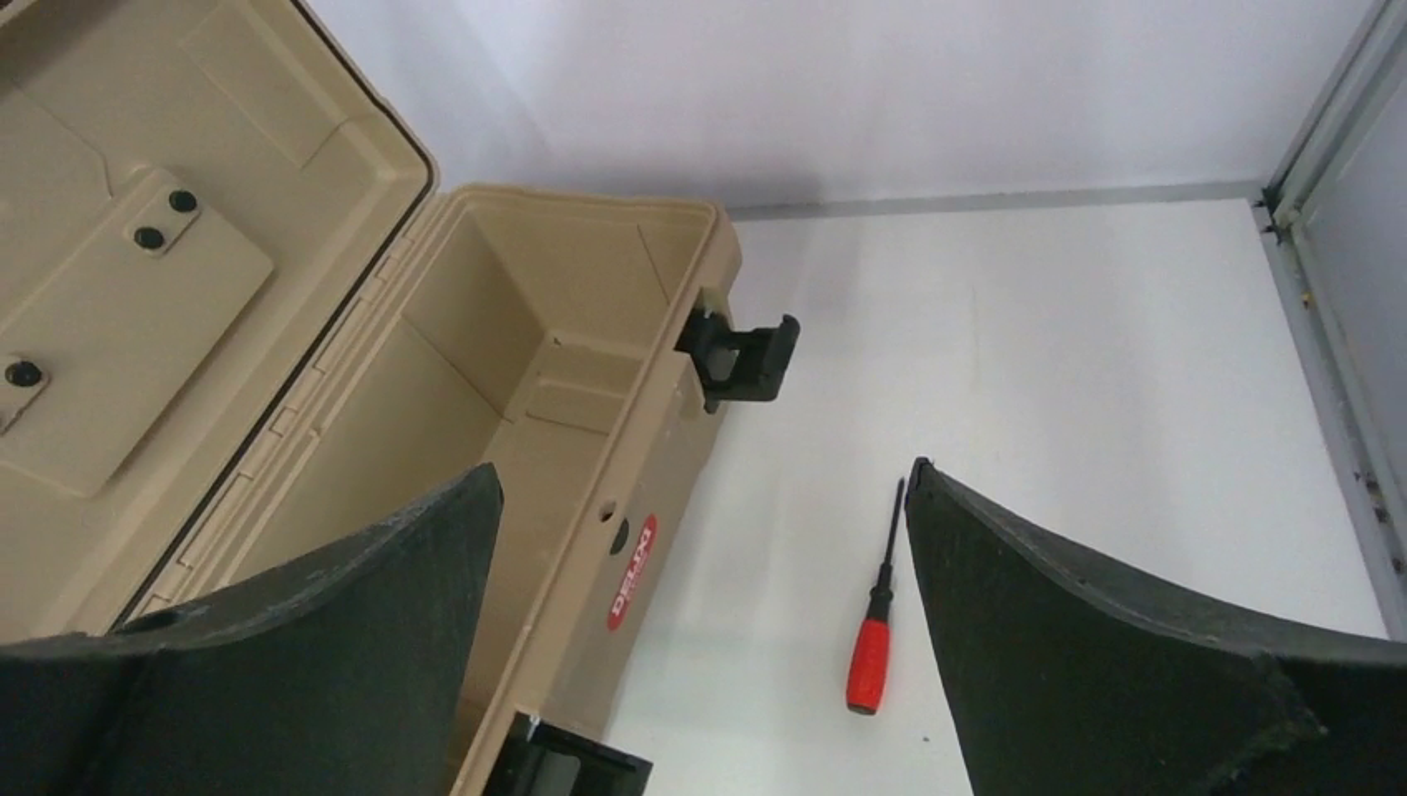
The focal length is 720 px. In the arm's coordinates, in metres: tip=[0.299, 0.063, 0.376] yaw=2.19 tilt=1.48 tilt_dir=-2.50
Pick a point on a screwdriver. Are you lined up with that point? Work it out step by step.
Screwdriver: at (871, 642)
Where the gripper would land if lowered straight down: (838, 736)
Offset right in the picture ~ 0.027 m
Offset up in the picture ~ 0.052 m
Picture right, in the arm's axes = (cos(yaw), sin(yaw)) = (cos(2.19), sin(2.19)) = (-0.580, 0.814)
Picture up, in the arm's axes = (-sin(yaw), cos(yaw)) = (-0.814, -0.580)
Move = offset right * picture right + offset up * picture up = 0.027 * (-0.580, 0.814) + 0.052 * (-0.814, -0.580) = (-0.058, -0.008) m
Goal = tip + move = (0.299, 0.063) + (-0.058, -0.008) = (0.241, 0.055) m
Distance to move = sqrt((-0.058)**2 + (-0.008)**2) = 0.059 m
Lined up (within 0.02 m)? 0.059 >= 0.02, so no
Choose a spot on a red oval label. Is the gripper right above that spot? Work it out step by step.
Red oval label: at (623, 597)
Where the gripper would land if lowered straight down: (838, 736)
Offset right in the picture ~ -0.126 m
Offset up in the picture ~ 0.077 m
Picture right, in the arm's axes = (cos(yaw), sin(yaw)) = (cos(2.19), sin(2.19)) = (-0.580, 0.814)
Picture up, in the arm's axes = (-sin(yaw), cos(yaw)) = (-0.814, -0.580)
Move = offset right * picture right + offset up * picture up = -0.126 * (-0.580, 0.814) + 0.077 * (-0.814, -0.580) = (0.010, -0.147) m
Goal = tip + move = (0.299, 0.063) + (0.010, -0.147) = (0.309, -0.084) m
Distance to move = sqrt(0.010**2 + (-0.147)**2) = 0.147 m
Lined up (within 0.02 m)? 0.147 >= 0.02, so no
